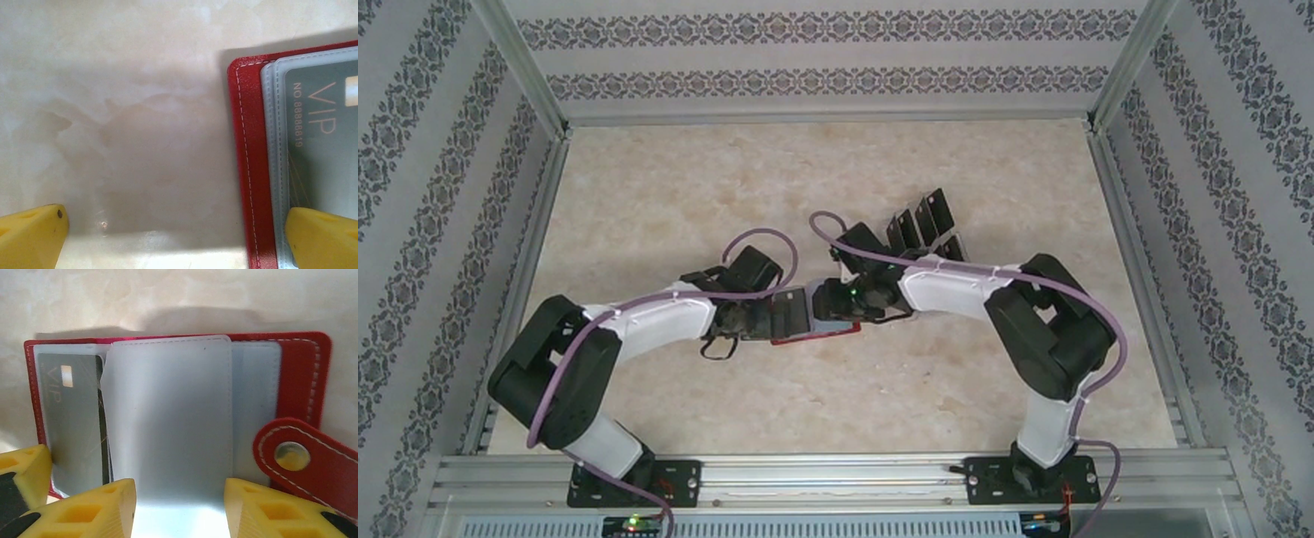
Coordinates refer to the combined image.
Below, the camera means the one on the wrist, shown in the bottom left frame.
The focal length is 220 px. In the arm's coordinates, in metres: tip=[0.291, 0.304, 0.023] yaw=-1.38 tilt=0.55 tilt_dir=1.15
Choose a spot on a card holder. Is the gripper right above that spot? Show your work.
Card holder: pixel (313, 370)
Where the gripper would land: (185, 484)
Offset right in the picture ~ 0.045 m
Offset up in the picture ~ 0.050 m
Picture right, in the arm's axes = (cos(yaw), sin(yaw)) = (cos(-1.38), sin(-1.38)) = (0.190, -0.982)
Picture up, in the arm's axes = (-sin(yaw), cos(yaw)) = (0.982, 0.190)
Move = offset right * picture right + offset up * picture up = 0.045 * (0.190, -0.982) + 0.050 * (0.982, 0.190) = (0.058, -0.035) m
Target = tip + move = (0.291, 0.304) + (0.058, -0.035) = (0.349, 0.269) m
Length of the move = sqrt(0.058**2 + (-0.035)**2) = 0.068 m
Lined up (within 0.02 m)? 0.068 >= 0.02, so no
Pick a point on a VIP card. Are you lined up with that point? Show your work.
VIP card: pixel (70, 426)
Where the gripper would land: (185, 484)
Offset right in the picture ~ -0.070 m
Offset up in the picture ~ 0.020 m
Picture right, in the arm's axes = (cos(yaw), sin(yaw)) = (cos(-1.38), sin(-1.38)) = (0.190, -0.982)
Picture up, in the arm's axes = (-sin(yaw), cos(yaw)) = (0.982, 0.190)
Move = offset right * picture right + offset up * picture up = -0.070 * (0.190, -0.982) + 0.020 * (0.982, 0.190) = (0.006, 0.073) m
Target = tip + move = (0.291, 0.304) + (0.006, 0.073) = (0.297, 0.377) m
Length of the move = sqrt(0.006**2 + 0.073**2) = 0.073 m
Lined up (within 0.02 m)? 0.073 >= 0.02, so no
